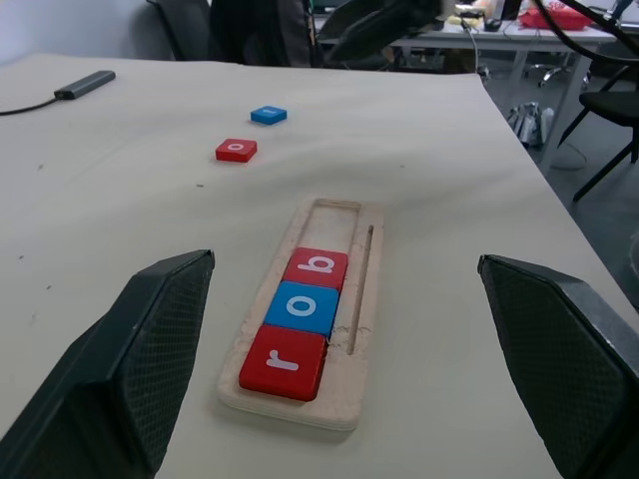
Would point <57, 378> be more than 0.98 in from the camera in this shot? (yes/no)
Yes.
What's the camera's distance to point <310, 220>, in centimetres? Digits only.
25.8
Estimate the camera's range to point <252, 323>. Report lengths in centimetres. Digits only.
17.8
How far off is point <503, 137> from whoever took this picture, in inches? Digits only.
15.9
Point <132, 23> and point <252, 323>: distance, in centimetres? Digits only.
118.1
